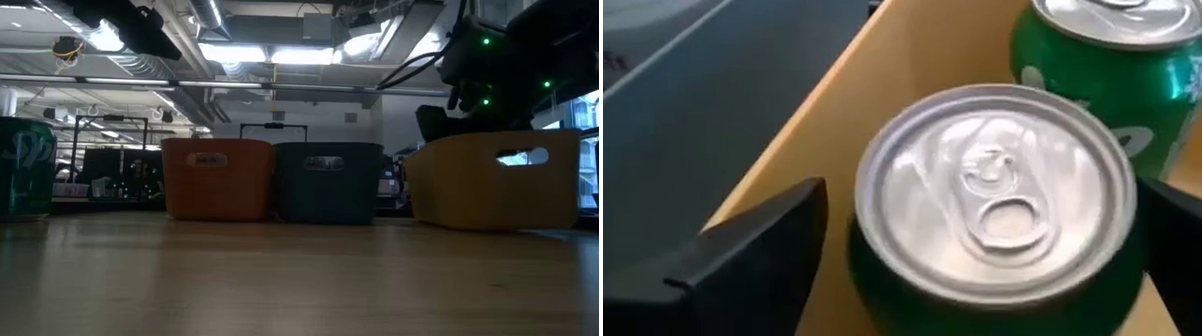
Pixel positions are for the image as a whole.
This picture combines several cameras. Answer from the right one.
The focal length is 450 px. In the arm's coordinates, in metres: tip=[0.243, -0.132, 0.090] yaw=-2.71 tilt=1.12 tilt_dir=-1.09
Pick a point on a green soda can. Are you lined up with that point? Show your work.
Green soda can: pixel (996, 186)
Spot straight below the gripper: (988, 199)
Offset right in the image ≈ 0.002 m
Offset up in the image ≈ -0.006 m (as if seen from straight overhead; perspective puts the point's pixel above the landing spot)
Image right, in the arm's axes = (cos(yaw), sin(yaw)) = (cos(-2.71), sin(-2.71)) = (-0.908, -0.418)
Image up, in the arm's axes = (-sin(yaw), cos(yaw)) = (0.418, -0.908)
Move = offset right × image right + offset up × image up = 0.002 × (-0.908, -0.418) + (-0.006) × (0.418, -0.908) = (-0.004, 0.005) m
New position = tip + move = (0.243, -0.132) + (-0.004, 0.005) = (0.239, -0.127) m
Length of the move = √((-0.004)² + 0.005²) = 0.006 m
Lined up (within 0.02 m)? 0.006 < 0.02, so yes
